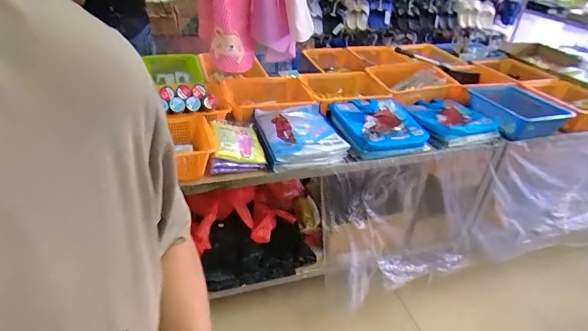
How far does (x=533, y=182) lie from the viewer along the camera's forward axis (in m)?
1.93

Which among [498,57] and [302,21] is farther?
[498,57]

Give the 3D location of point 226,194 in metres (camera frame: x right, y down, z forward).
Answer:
(-0.303, 0.131, 1.675)

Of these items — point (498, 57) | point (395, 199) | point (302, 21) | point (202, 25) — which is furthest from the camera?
point (498, 57)

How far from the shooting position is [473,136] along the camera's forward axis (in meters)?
1.59

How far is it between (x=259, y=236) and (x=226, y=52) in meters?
0.82

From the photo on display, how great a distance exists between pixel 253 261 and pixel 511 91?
1.62m

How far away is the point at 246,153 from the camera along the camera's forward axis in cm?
134.7

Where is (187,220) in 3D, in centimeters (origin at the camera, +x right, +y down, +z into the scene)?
(-13.2, 6.8, 46.7)

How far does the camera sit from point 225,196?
5.491ft

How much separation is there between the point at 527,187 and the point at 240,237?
1.48 m

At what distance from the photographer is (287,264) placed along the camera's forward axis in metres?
1.69

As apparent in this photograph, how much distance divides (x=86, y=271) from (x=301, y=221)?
5.115 ft

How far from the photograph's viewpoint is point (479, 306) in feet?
6.13

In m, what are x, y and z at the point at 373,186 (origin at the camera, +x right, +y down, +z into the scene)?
(0.314, 0.084, 1.486)

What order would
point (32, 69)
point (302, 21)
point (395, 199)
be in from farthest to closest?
point (395, 199)
point (302, 21)
point (32, 69)

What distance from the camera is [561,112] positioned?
171.8 cm

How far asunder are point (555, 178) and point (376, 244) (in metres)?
1.24

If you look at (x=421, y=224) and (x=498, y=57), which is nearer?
(x=421, y=224)

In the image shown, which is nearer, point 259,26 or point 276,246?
point 259,26

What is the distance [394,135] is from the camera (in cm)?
149.9

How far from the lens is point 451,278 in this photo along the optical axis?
193.2cm

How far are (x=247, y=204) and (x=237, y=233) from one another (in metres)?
0.14
